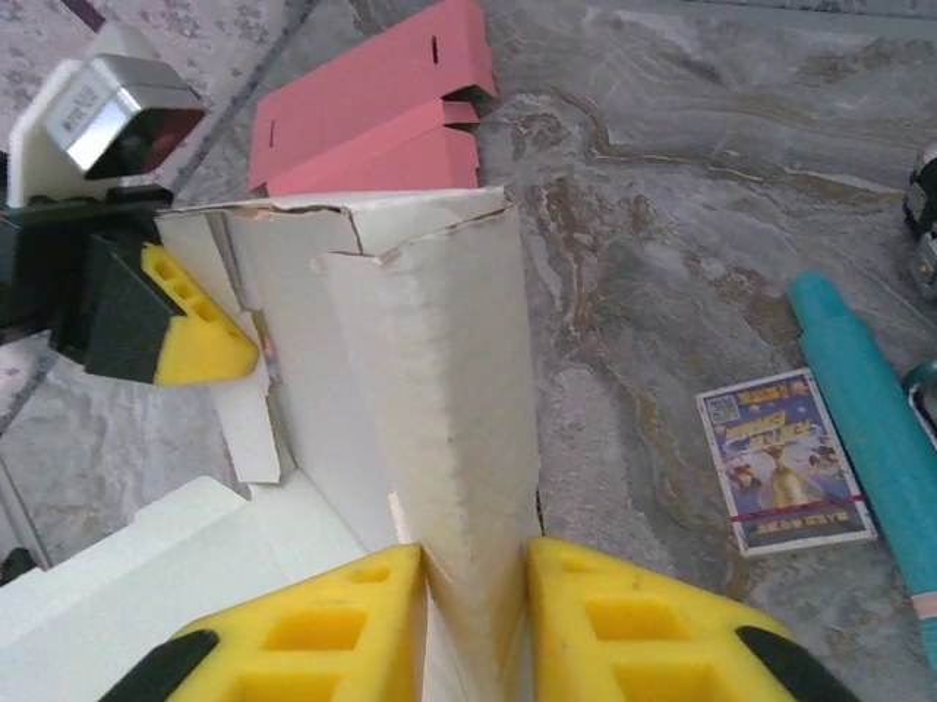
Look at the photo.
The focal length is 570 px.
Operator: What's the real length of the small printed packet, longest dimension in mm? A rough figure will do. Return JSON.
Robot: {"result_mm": 87}
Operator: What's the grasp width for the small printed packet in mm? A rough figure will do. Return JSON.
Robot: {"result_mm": 61}
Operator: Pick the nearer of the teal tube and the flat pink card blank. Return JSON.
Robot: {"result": "teal tube"}
